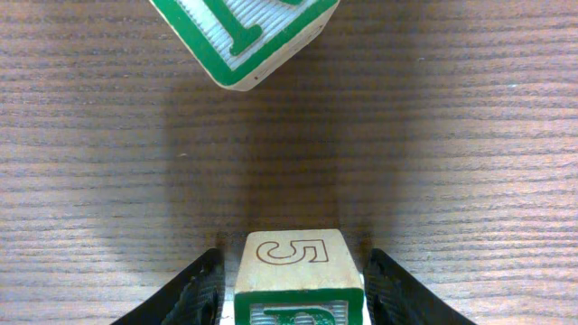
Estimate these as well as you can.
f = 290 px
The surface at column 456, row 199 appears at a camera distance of 9.5 cm.
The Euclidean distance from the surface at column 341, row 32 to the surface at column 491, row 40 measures 4.4 cm.
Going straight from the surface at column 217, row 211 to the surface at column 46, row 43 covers 6.7 cm.
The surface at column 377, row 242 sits 9.7 cm from the camera.
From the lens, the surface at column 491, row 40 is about 8.4 cm away.
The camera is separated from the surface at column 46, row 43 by 8.0 cm.
